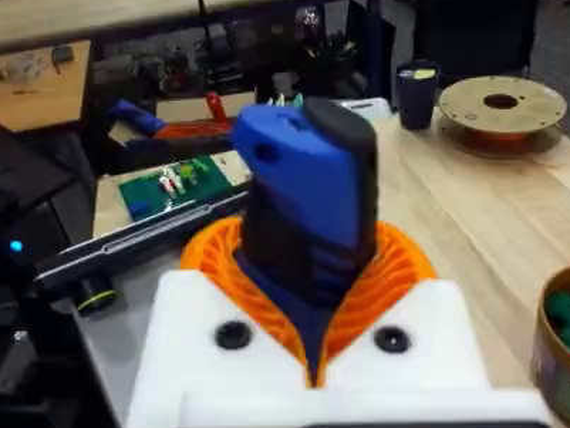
[INFO] point 189,184 distance to camera: 0.86 m.
[INFO] point 22,118 depth value: 1.33 m.
[INFO] point 566,425 vs point 411,310 nearer camera: Point 411,310.
[INFO] camera range to point 213,50: 2.61 m.
